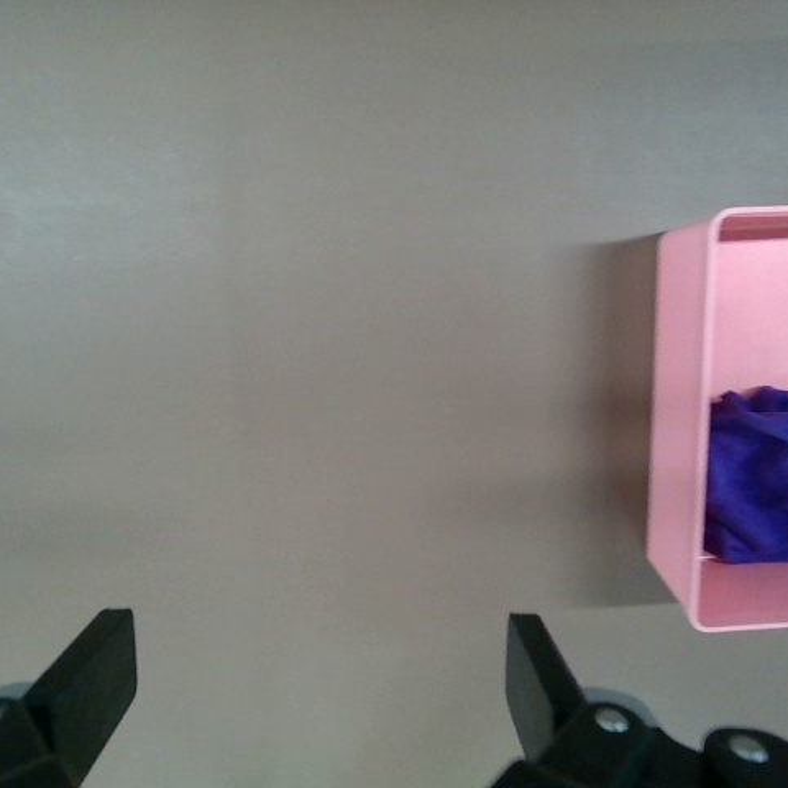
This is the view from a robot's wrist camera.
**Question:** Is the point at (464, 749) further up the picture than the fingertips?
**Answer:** No.

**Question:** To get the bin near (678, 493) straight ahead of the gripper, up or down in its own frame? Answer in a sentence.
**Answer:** You'd move down.

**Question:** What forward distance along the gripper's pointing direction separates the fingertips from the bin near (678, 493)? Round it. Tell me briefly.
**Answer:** Still 34 centimeters.

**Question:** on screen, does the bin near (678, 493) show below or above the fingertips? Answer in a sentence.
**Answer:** In the photo, the bin near (678, 493) is above the fingertips.

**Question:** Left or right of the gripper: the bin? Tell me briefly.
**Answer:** Hmm, right.

